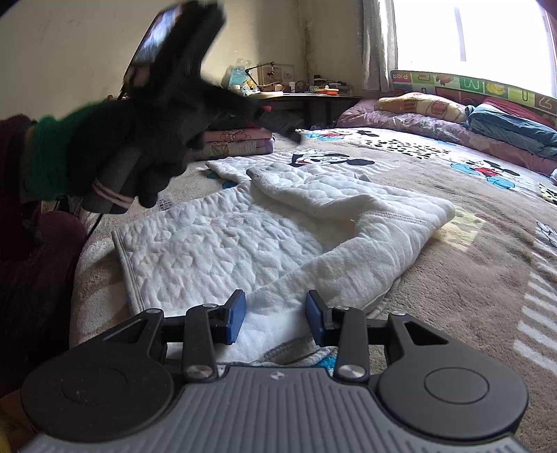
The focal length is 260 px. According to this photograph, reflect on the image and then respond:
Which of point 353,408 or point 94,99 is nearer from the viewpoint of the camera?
point 353,408

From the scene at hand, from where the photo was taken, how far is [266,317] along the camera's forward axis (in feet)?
0.441

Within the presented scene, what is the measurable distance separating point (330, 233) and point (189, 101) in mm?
160

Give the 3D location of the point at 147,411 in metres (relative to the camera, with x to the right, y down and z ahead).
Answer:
(-0.026, 0.035, 0.038)

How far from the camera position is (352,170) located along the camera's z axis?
45.5 cm

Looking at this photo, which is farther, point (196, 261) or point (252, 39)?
point (252, 39)

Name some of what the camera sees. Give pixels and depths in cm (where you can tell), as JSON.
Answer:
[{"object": "cluttered desk", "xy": [299, 91]}, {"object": "white quilted garment", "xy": [265, 237], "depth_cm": 23.8}, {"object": "Mickey Mouse bedspread", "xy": [470, 279], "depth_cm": 17.4}]

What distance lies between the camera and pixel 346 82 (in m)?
1.790

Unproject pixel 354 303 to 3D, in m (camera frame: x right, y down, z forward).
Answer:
(0.047, 0.041, 0.147)

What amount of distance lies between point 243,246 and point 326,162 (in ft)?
1.161

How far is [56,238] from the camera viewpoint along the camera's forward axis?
0.254 metres

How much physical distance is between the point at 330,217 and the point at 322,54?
2.294 m

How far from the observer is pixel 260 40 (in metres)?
1.741

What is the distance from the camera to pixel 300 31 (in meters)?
1.883

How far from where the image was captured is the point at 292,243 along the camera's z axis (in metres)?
0.226

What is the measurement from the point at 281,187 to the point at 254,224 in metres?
0.065

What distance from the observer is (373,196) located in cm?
22.4

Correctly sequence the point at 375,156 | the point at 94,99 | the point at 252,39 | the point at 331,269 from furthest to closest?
the point at 252,39, the point at 94,99, the point at 375,156, the point at 331,269
